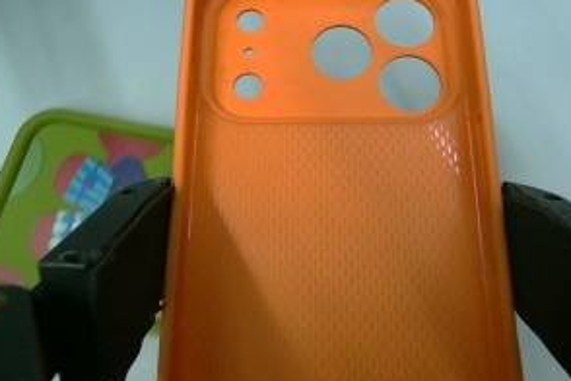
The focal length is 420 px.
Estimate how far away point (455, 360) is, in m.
0.08
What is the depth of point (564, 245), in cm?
6.9
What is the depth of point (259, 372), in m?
0.08
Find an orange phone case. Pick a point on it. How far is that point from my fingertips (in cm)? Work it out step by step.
Where the fingertips would meet: at (324, 195), depth ≈ 11.2 cm
Orange phone case: at (338, 290), depth ≈ 8.6 cm
Ahead = object depth - fingertip depth = 8.6 - 11.2 = -2.6 cm
Right of the fingertips ≈ 0.1 cm
Down from the fingertips ≈ 1.8 cm
Total distance = √(ahead² + right² + down²) = √((-2.6)² + 0.1² + 1.8²) = 3.2 cm
